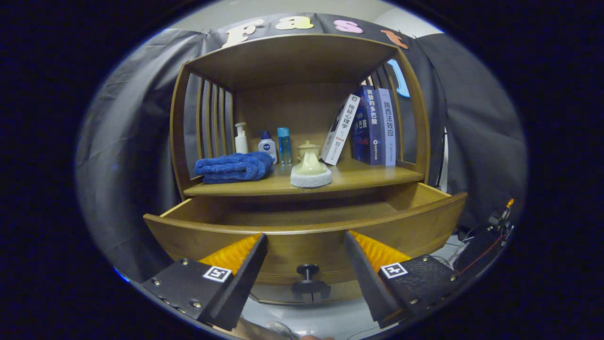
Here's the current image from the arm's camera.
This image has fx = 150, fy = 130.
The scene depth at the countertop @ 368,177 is 296 millimetres.
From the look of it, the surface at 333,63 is 350 millimetres from the camera.
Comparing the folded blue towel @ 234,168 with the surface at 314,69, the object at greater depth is the surface at 314,69.
